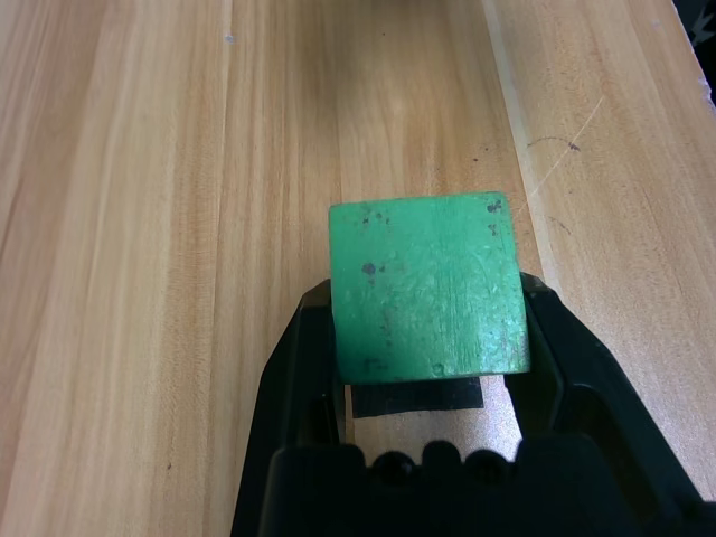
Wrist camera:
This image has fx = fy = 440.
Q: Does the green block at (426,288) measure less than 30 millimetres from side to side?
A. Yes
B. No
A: B.
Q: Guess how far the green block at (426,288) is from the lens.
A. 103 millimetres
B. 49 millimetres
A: A.
